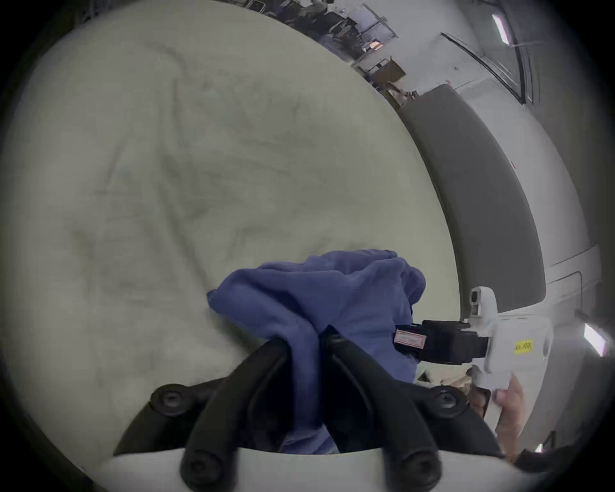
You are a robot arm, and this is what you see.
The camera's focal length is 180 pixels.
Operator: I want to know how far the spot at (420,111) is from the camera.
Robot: 88.6 centimetres.
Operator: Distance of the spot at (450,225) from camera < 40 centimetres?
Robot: No.
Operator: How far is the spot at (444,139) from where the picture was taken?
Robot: 77.7 centimetres.
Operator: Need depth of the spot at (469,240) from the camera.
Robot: 68.0 centimetres.
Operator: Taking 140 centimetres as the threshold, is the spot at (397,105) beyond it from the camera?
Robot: Yes.
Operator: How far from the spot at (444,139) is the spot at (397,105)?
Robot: 376.6 centimetres.
